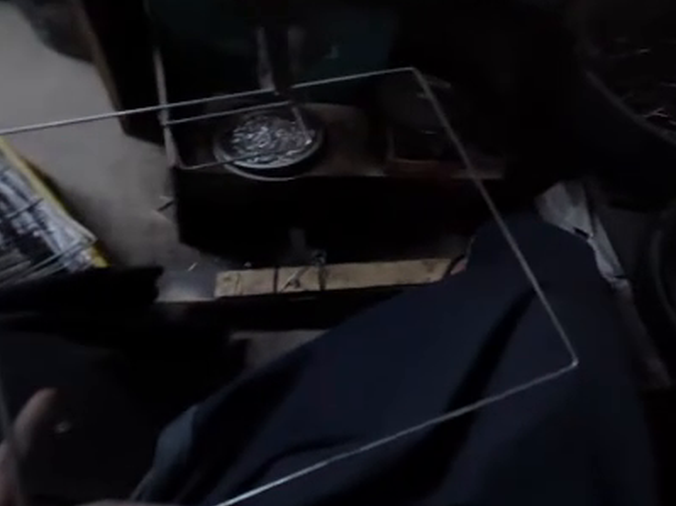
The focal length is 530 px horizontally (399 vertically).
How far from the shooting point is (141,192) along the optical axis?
43.86 inches

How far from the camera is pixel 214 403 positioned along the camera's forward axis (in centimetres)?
53.4

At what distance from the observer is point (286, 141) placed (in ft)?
2.795

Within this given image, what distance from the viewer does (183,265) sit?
108.3 centimetres

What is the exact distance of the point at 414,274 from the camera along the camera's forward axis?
94.2 centimetres

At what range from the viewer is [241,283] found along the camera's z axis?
3.084 feet

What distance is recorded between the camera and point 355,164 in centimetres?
89.6

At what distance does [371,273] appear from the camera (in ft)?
3.114
